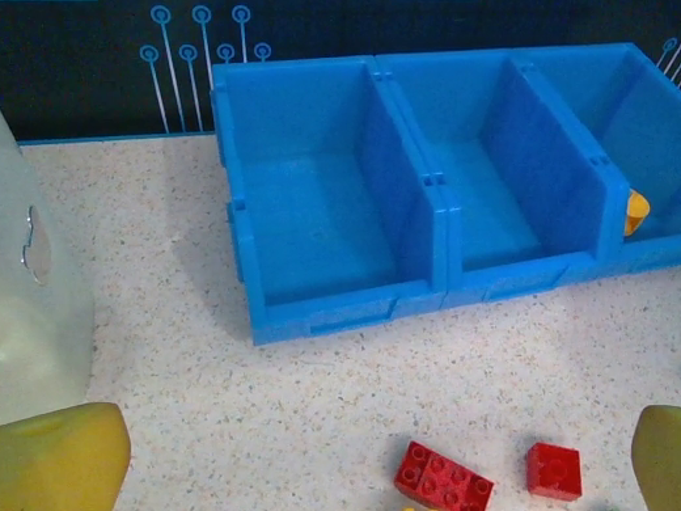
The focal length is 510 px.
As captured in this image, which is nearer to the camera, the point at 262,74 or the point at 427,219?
the point at 427,219

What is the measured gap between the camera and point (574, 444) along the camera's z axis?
1.267 feet

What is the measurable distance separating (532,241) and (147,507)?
0.396 m

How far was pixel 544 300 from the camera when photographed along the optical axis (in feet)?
1.525

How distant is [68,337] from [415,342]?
0.260 metres

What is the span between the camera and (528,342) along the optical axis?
0.437m

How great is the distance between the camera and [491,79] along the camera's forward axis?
1.717 feet

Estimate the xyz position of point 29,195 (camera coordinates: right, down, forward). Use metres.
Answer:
(-0.190, -0.037, 0.320)

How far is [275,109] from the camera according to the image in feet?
1.635

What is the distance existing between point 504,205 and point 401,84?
16.5 cm

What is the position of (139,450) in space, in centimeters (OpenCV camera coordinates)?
(-14.1, 13.7, 36.7)

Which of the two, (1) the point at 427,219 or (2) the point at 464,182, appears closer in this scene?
(1) the point at 427,219

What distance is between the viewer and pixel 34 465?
73 millimetres

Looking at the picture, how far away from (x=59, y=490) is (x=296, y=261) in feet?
1.283

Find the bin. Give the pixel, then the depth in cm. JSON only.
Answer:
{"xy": [345, 311], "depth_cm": 36.8}

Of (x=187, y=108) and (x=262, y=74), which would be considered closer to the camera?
(x=262, y=74)

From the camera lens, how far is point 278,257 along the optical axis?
47.0 cm

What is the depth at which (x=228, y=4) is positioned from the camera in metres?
0.482

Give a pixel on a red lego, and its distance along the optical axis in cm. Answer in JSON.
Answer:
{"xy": [445, 482], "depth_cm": 34.6}
